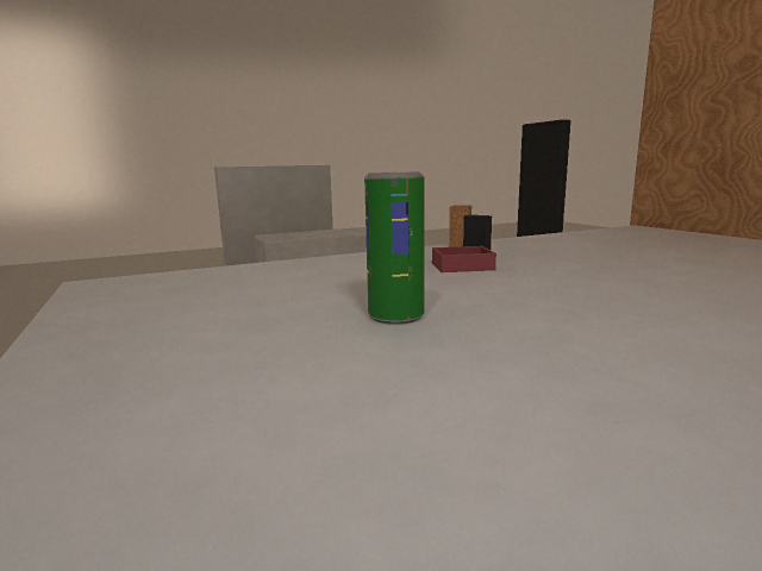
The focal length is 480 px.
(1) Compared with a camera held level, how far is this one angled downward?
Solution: 14 deg
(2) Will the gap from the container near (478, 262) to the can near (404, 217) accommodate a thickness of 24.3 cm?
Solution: no
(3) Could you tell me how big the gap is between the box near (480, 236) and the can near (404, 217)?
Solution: 26.3 cm
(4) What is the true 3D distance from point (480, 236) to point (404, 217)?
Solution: 31.7 cm
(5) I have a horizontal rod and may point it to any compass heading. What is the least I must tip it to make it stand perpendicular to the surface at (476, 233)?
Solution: 0 deg
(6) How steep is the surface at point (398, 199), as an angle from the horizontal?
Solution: 90 deg
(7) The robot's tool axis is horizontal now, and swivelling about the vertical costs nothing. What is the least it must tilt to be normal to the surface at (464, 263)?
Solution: 0 deg
